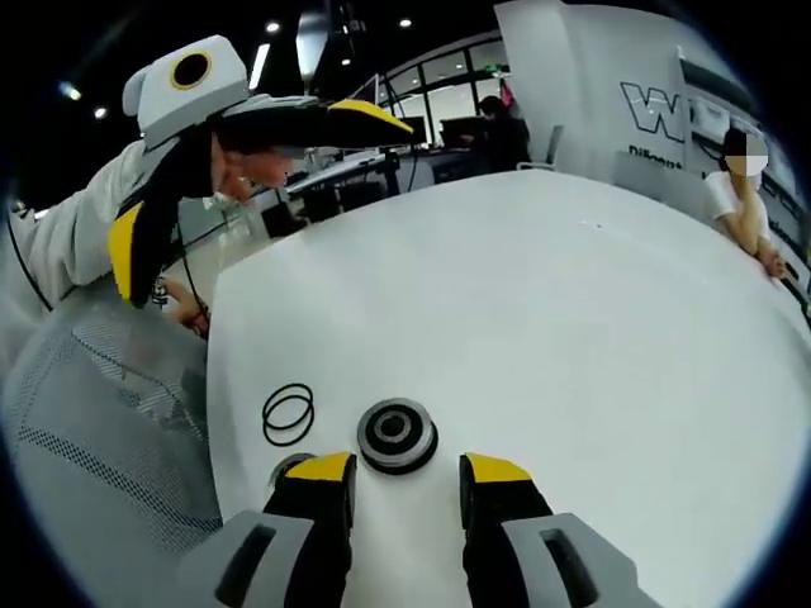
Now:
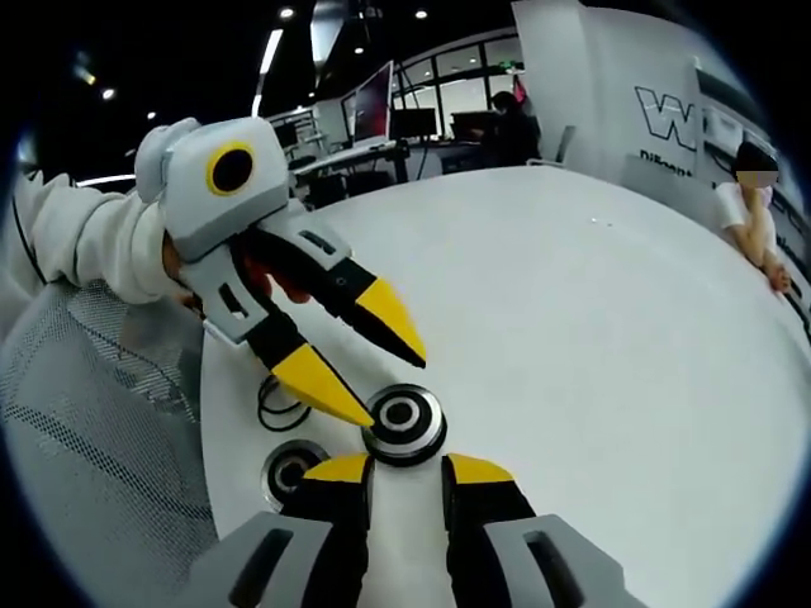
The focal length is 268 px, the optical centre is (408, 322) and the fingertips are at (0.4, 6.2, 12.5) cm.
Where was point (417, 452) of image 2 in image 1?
[410, 461]
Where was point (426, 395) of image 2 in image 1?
[418, 409]
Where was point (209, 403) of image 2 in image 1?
[216, 421]
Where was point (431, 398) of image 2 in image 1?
[422, 412]
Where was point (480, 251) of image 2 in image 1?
[471, 262]
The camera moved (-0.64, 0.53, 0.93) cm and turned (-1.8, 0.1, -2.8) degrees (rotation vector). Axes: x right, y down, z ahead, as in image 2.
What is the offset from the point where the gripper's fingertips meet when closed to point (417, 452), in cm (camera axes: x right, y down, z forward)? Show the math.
Match in image 1: (410, 461)
Lens distortion: too large to triangulate
Depth ≈ 11.5 cm
Right of the camera ≈ 0.4 cm
Down from the camera ≈ 6.1 cm
From the fingertips = (right, down, depth) - fingertips = (0.4, 6.1, 11.5) - (0.4, 6.2, 12.5) = (0.0, -0.1, -1.0) cm
Between the fingers? yes
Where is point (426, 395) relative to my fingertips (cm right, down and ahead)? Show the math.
Match in image 1: (418, 409)
Lens distortion: small
Without the rotation = (418, 409) rotated by (1.8, -0.1, 2.8) degrees = (413, 400)
Disparity in x = 413 - 426 = -13 px
Pixels from centre = 413 - 408 = 5 px
Depth = (focal length × move right - pixels from centre × move ahead) / disparity = (268 × (-0.64) - 5 × 0.93) / (-13) = (-171.52 - 4.65) / (-13) = -176.17 / (-13) = 13.6 cm
Right of the camera = (x - centre x) × depth / focal length = (426 - 408) × 13.6 / 268 = 0.9 cm
Down from the camera = (y - centre y) × depth / focal length = (395 - 322) × 13.6 / 268 = 3.7 cm
From the fingertips = (right, down, depth) - fingertips = (0.9, 3.7, 13.6) - (0.4, 6.2, 12.5) = (0.5, -2.5, 1.1) cm
Between the fingers? no
